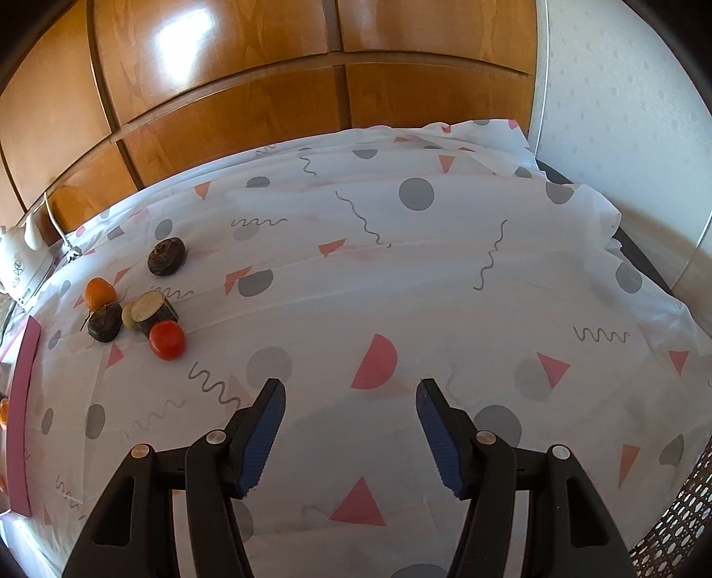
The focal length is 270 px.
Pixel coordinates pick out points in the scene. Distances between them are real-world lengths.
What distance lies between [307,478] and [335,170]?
294 mm

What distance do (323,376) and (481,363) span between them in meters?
0.09

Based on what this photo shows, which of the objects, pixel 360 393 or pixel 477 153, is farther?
pixel 477 153

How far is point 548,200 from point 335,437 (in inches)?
9.59

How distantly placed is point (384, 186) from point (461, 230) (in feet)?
0.25

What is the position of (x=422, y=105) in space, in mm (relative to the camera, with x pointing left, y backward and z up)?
(-119, -348, 338)

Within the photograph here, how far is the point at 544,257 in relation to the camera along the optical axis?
0.628 ft

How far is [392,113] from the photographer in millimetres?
357

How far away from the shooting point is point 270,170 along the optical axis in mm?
287

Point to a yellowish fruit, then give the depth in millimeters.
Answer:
[129, 317], 177 millimeters

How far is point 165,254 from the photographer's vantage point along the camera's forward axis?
0.22 m

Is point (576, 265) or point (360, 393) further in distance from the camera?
point (576, 265)

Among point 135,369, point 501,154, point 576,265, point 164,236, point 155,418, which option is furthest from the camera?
point 501,154

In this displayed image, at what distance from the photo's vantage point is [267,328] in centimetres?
17.7

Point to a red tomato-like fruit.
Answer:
[167, 340]

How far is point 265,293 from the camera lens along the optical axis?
0.647 ft

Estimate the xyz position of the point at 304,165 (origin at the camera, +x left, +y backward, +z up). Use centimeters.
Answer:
(5.3, -28.4, 16.8)

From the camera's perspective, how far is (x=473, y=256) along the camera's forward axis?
0.653 ft

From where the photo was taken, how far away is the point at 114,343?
17.9 cm
